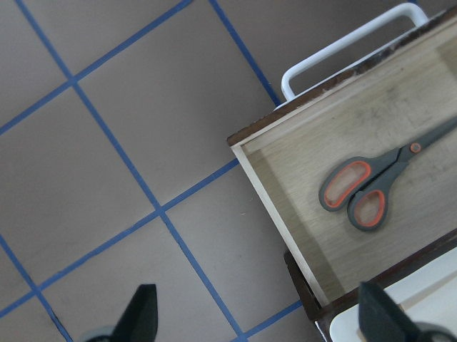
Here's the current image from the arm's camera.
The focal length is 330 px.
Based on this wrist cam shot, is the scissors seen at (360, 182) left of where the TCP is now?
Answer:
no
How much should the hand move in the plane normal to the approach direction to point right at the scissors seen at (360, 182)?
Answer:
13.9 centimeters to the right, then 2.2 centimeters up
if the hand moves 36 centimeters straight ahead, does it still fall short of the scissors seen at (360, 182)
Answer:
no
